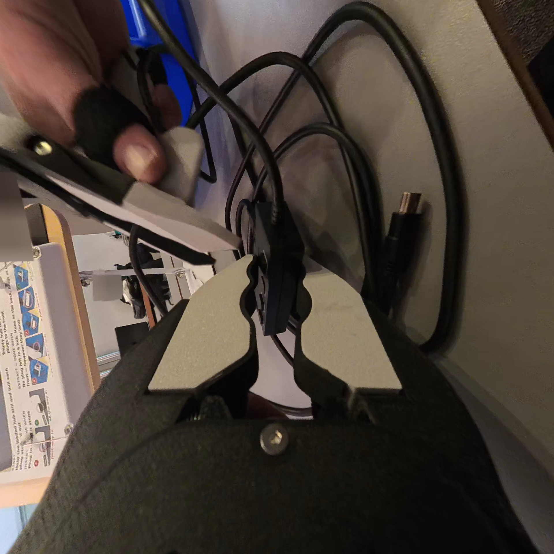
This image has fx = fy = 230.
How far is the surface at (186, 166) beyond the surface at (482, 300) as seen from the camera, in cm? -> 4.1
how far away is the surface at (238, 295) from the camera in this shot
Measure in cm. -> 9.5
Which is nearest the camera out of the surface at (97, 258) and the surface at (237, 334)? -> surface at (237, 334)
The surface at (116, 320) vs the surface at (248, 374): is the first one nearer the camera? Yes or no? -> No
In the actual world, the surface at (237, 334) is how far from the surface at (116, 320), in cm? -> 481.8
